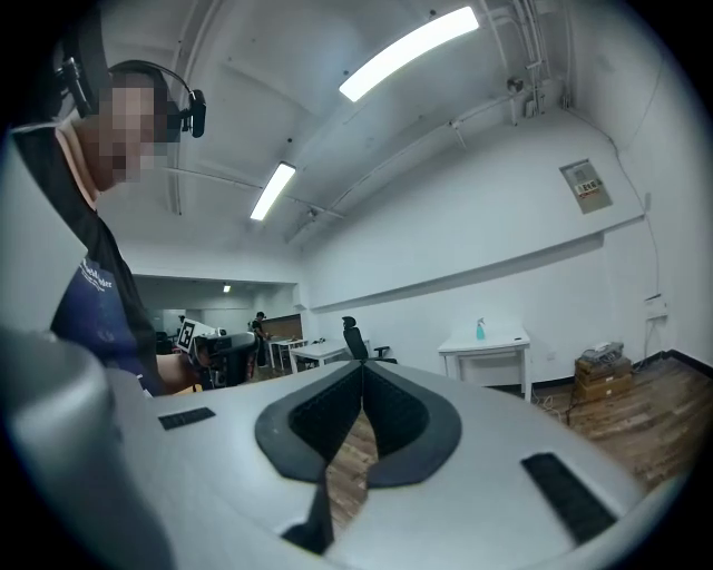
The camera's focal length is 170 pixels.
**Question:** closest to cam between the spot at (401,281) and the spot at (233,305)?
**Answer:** the spot at (401,281)

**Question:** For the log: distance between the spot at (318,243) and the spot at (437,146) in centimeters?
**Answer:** about 289 centimetres

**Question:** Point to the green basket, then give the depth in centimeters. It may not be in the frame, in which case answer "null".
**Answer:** null

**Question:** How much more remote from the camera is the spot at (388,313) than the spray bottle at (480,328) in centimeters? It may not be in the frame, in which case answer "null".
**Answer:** about 112 centimetres

